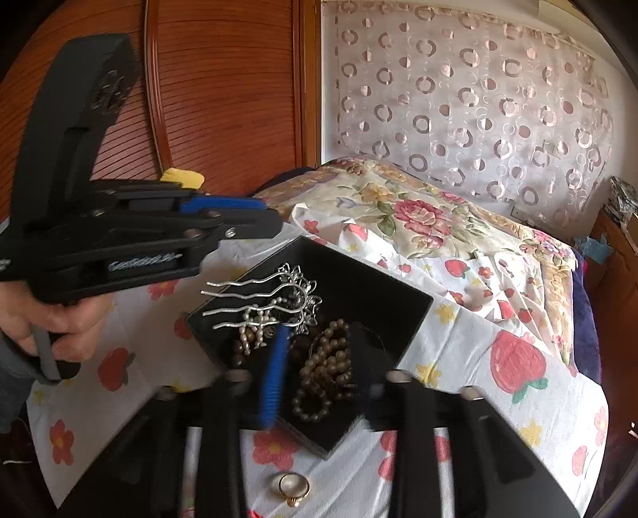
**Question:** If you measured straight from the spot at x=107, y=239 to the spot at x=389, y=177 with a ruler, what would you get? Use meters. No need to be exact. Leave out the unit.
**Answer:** 1.23

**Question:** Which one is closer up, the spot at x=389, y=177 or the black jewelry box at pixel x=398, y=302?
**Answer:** black jewelry box at pixel x=398, y=302

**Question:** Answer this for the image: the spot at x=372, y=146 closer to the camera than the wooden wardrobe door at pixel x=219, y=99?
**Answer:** no

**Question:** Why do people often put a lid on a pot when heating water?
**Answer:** A lid keeps heat and steam in, so the water boils faster.

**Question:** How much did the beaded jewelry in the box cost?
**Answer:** Can't tell from a photo.

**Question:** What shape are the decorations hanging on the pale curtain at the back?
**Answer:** They are round, with many of them shaped like rings.

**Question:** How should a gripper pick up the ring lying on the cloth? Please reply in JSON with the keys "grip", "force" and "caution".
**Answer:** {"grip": "pinch the band from opposite sides with the fingertips", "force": "gentle", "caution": "avoid snagging the cloth underneath"}

